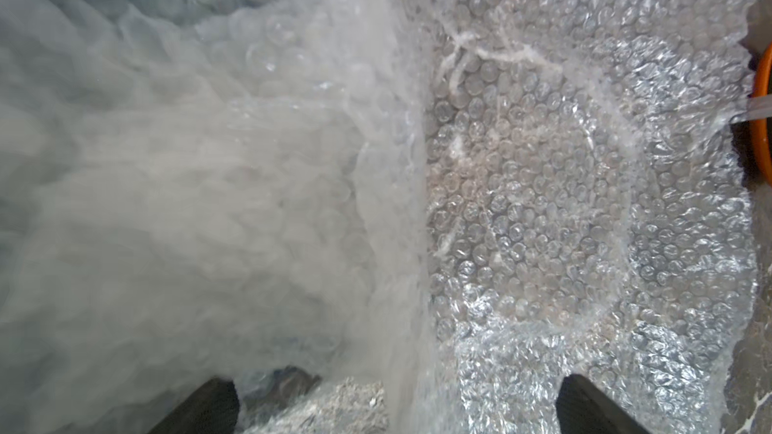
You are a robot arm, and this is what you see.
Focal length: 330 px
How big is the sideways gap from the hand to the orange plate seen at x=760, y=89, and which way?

Close to 31 cm right.

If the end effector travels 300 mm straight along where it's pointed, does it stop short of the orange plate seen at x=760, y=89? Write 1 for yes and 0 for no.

0

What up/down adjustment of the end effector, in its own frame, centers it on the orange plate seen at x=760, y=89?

Move the gripper 5 cm up.

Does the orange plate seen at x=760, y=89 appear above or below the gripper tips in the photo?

In the photo, the orange plate seen at x=760, y=89 is above the gripper tips.

